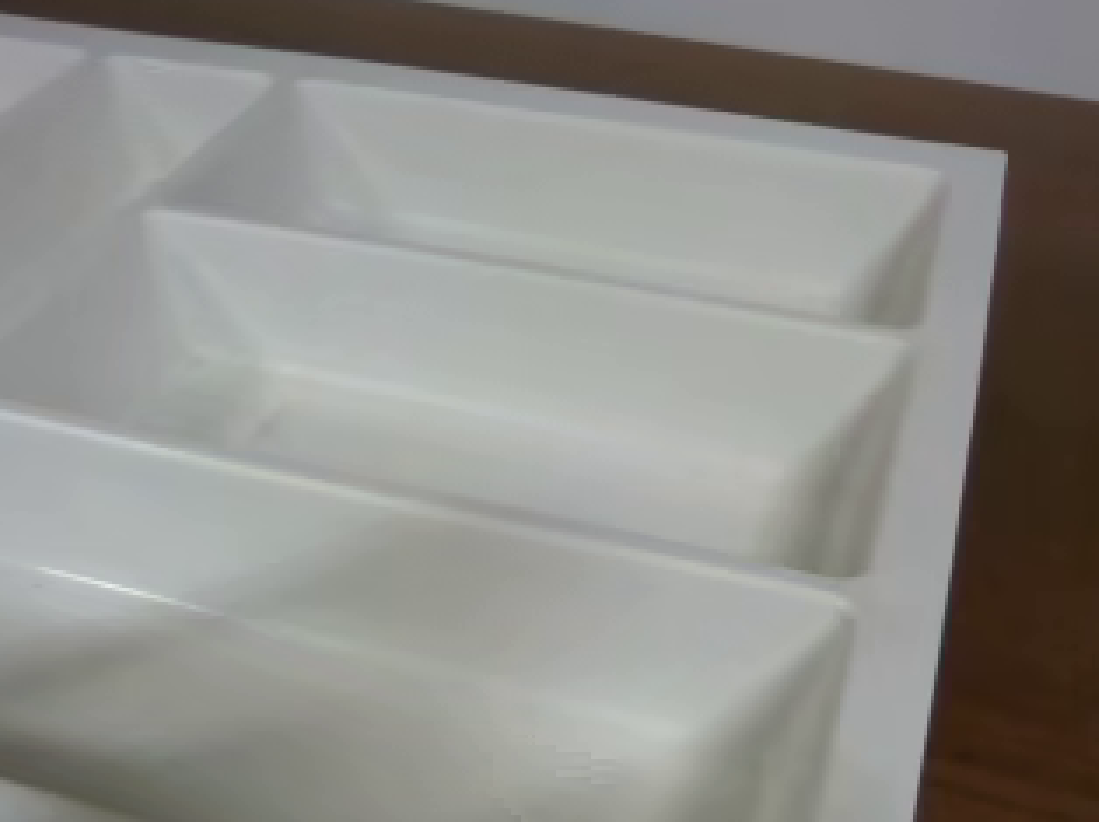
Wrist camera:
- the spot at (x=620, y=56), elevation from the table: 0 cm
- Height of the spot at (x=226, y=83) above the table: 4 cm
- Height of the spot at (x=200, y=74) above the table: 5 cm
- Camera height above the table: 23 cm
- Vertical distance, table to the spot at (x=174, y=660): 0 cm
